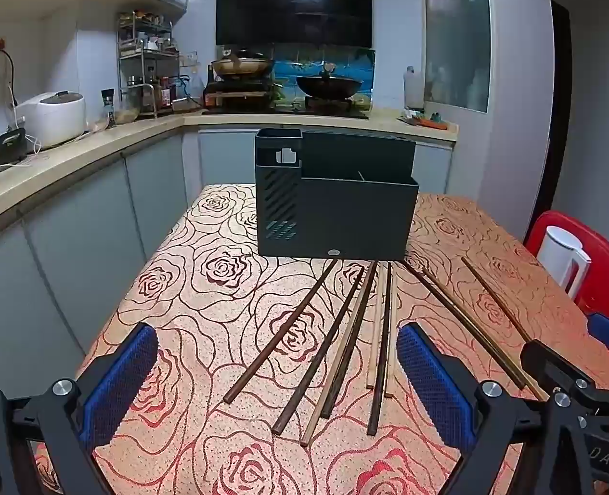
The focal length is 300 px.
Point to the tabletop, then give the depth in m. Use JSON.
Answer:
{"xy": [189, 454], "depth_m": 0.168}

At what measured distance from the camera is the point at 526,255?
1.473 feet

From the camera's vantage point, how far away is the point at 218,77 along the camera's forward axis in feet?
4.501

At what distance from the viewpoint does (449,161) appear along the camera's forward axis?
3.844 feet

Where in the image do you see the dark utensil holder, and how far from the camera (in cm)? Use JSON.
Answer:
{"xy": [338, 213], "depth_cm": 37.6}

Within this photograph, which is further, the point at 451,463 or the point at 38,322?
the point at 38,322

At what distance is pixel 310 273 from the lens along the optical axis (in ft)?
1.245

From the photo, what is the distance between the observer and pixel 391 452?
180 millimetres

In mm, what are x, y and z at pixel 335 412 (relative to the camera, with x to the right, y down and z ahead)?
(28, 133, 214)

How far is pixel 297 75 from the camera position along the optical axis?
1.506m

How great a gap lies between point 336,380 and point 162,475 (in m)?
0.164

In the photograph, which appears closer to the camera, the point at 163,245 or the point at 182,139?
the point at 163,245

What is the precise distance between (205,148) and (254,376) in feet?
3.838

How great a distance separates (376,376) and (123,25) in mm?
1654

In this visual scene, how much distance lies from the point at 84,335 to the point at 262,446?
71.6 cm

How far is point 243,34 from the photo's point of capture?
4.220ft

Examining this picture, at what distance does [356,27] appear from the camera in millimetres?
1254

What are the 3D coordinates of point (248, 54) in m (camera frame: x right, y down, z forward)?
(-0.249, -0.939, 1.207)

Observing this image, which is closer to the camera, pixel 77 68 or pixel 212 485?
pixel 212 485
